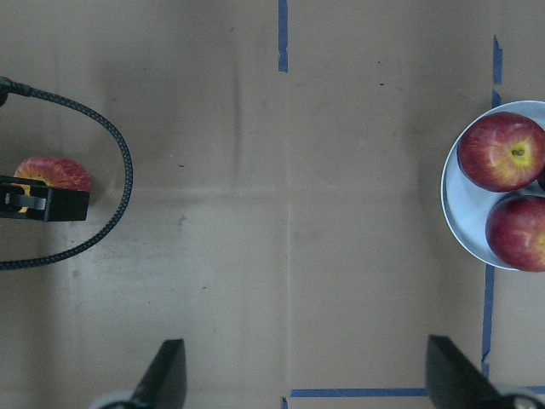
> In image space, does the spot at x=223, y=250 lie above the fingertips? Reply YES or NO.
YES.
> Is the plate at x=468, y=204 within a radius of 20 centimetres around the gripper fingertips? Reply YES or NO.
NO.
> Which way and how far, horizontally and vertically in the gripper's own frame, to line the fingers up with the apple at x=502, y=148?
Right by 19.7 centimetres; up by 8.9 centimetres.
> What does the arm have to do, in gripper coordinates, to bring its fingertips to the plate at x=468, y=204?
Right by 19.8 centimetres; up by 3.1 centimetres; forward by 27.8 centimetres.
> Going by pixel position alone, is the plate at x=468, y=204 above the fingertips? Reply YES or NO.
YES.
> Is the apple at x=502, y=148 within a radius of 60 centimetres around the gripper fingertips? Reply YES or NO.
YES.
